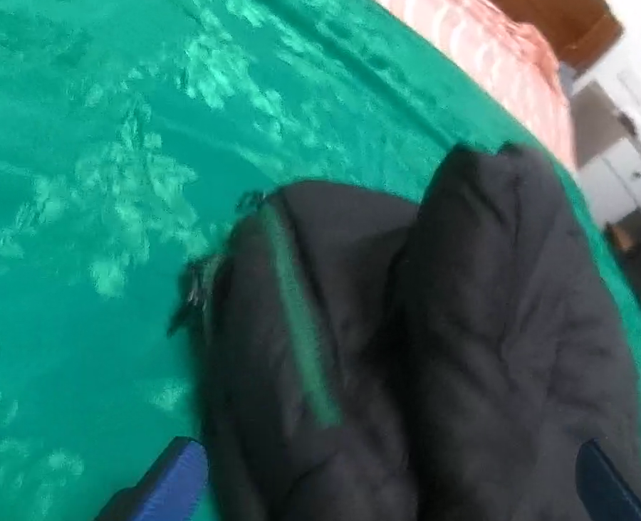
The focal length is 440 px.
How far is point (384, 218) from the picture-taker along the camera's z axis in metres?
0.217

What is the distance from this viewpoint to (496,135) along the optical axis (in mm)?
826

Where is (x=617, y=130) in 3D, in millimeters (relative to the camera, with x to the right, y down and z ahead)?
(1266, -623, 1556)

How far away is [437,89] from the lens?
0.729 m

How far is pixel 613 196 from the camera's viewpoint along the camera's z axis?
170.4 centimetres

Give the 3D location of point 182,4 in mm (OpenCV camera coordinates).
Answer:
(-148, -260, 377)

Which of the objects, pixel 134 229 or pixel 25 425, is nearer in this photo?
pixel 25 425

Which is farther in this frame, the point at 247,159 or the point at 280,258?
the point at 247,159

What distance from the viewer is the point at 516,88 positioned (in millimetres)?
1345

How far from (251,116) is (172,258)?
6.44 inches

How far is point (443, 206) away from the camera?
0.168 metres

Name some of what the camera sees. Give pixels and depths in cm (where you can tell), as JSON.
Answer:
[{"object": "black padded jacket", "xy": [466, 384], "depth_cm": 14.1}, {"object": "green bedspread", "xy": [3, 164]}]

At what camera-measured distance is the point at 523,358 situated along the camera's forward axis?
0.154 meters

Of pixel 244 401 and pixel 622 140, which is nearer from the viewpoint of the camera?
pixel 244 401

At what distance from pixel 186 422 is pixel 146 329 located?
4.8 cm

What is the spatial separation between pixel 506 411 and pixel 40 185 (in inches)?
9.75

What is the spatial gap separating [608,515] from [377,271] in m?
0.136

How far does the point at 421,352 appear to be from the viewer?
0.502ft
